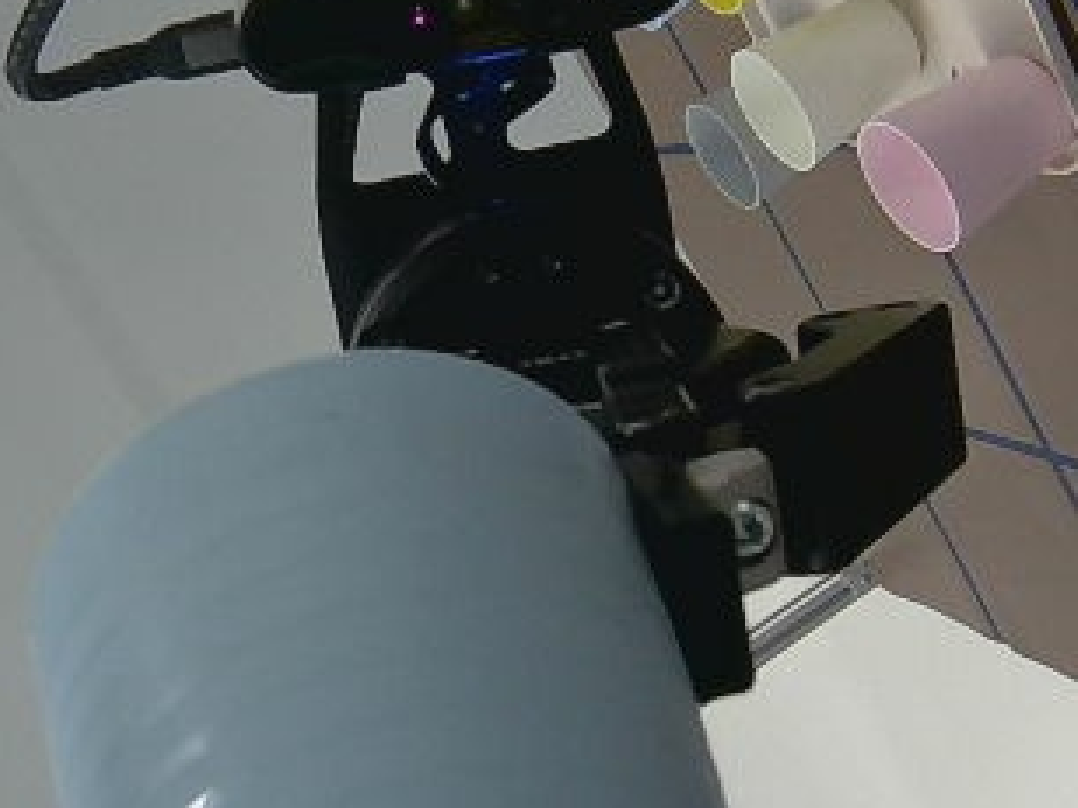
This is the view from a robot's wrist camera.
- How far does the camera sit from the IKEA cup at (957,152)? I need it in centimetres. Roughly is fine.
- 79 cm
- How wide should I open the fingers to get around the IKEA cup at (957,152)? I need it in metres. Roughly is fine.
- 0.07 m
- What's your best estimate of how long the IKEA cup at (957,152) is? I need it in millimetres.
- 101 mm
